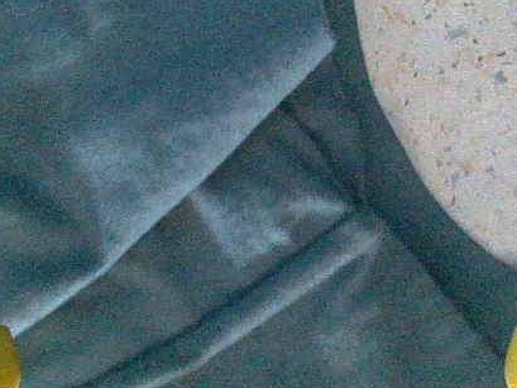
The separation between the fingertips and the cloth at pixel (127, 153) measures 6.7 centimeters.
